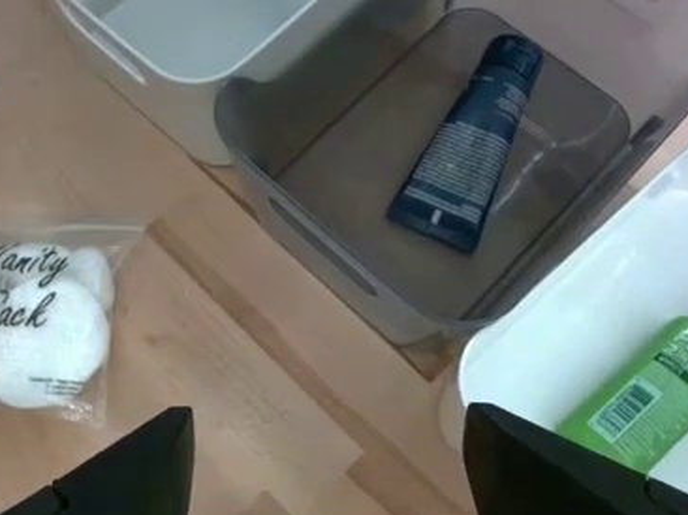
[request] Counting the green bottle located at (673,384) and the black tube, how many lie further left in the image than the black tube: one or none?
A: one
B: none
[reply] B
[request] Relative to the black tube, is steering to the left a move toward or away from it?
A: away from
B: toward
[reply] A
[request] In pixel coordinates where y counts downward from the top row, which of the black tube or the green bottle located at (673,384) has the smaller y value?
A: the black tube
B: the green bottle
[reply] A
[request] Which sideways error, right or left from the camera's view, does the gripper have when the green bottle located at (673,384) is the reference?
A: right
B: left
[reply] B
[request] Which of the green bottle located at (673,384) or the black tube sits with a smaller gap to the image's lower border?
A: the black tube
B: the green bottle
[reply] B
